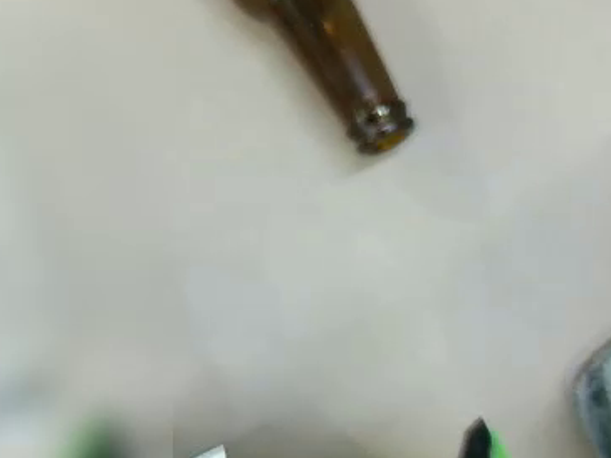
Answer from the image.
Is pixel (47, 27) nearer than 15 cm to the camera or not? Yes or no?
No
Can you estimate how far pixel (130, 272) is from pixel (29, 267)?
The distance is about 5.0 cm.
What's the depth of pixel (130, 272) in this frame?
Roughly 25.4 cm.
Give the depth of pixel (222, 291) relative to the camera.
About 24.9 cm.
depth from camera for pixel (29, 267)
Around 25.6 cm.
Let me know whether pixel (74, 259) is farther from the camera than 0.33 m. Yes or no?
No
